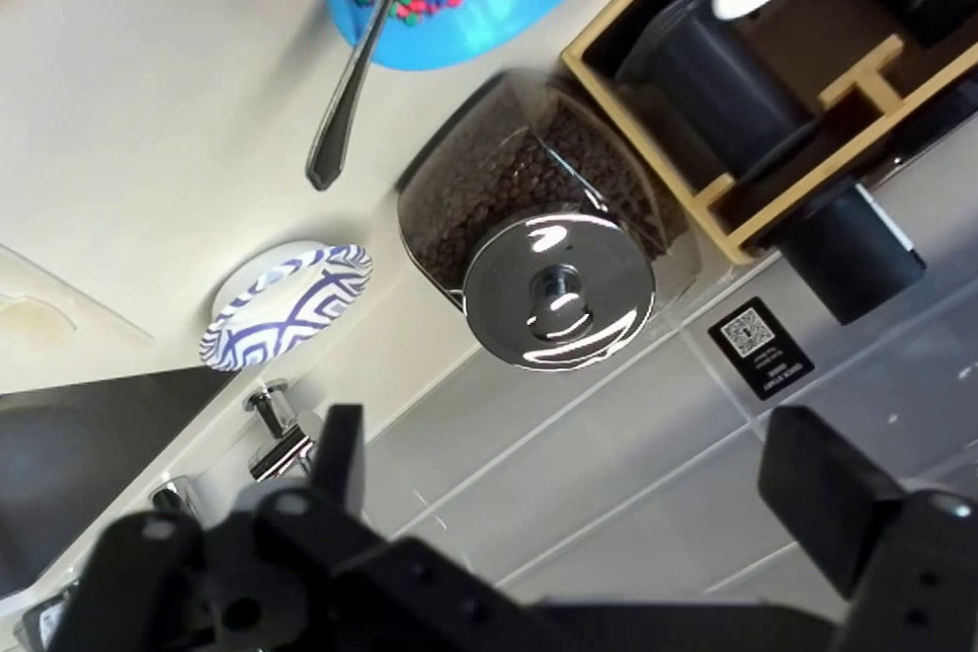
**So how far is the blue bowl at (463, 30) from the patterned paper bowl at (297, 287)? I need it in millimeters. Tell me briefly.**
Looks like 224 millimeters.

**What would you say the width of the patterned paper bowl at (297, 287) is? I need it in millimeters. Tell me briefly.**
roughly 140 millimeters

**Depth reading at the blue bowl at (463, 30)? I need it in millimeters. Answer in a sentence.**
I'd estimate 352 millimeters.

